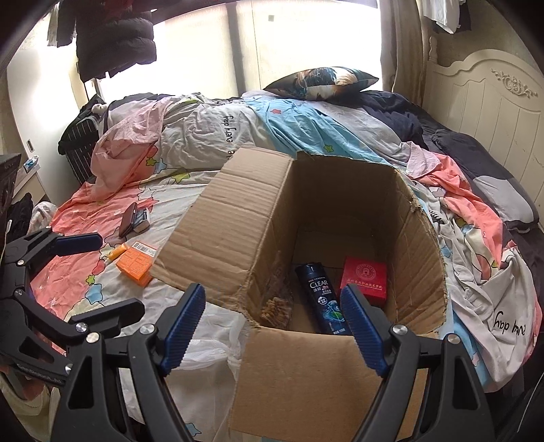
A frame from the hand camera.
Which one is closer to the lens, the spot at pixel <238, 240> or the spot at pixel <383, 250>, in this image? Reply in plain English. The spot at pixel <238, 240>, I think.
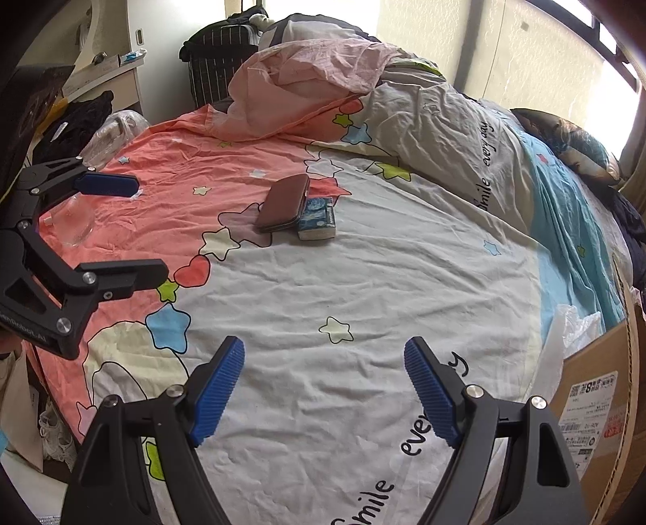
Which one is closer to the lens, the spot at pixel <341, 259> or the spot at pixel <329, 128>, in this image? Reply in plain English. The spot at pixel <341, 259>, I think.
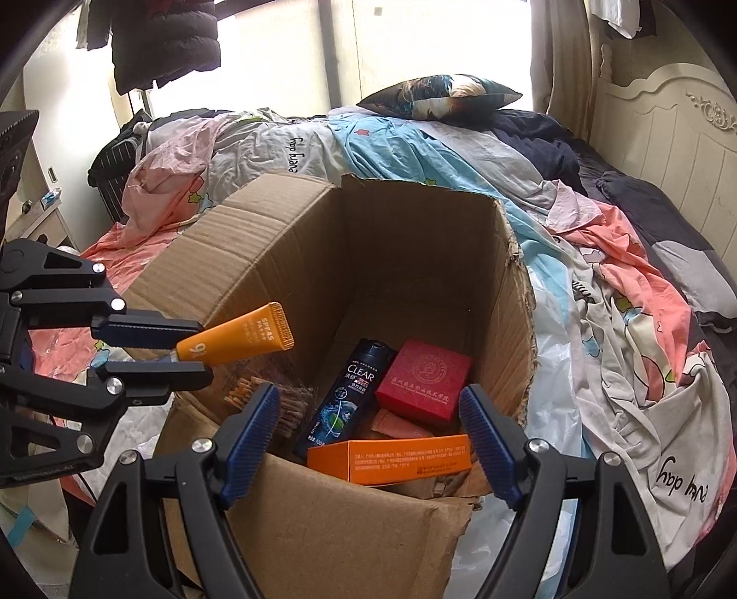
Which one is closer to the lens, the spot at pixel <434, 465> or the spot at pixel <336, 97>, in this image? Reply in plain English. The spot at pixel <434, 465>, I think.
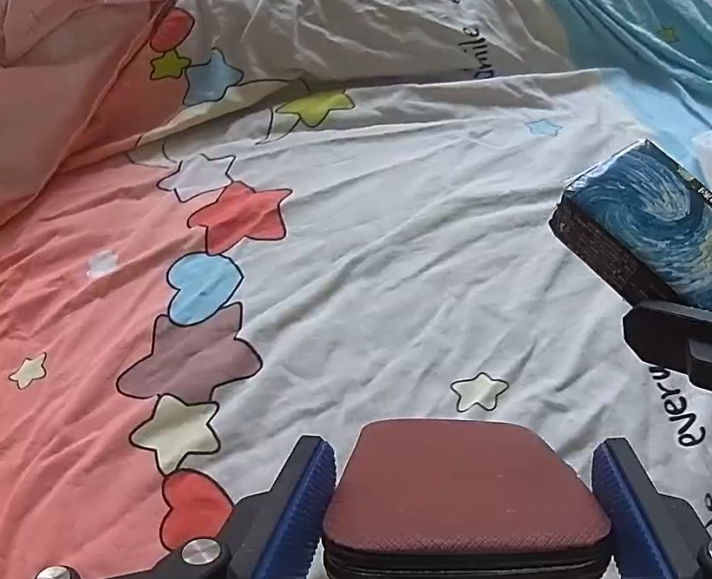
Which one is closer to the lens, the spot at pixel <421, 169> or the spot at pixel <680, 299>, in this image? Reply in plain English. The spot at pixel <680, 299>, I think.
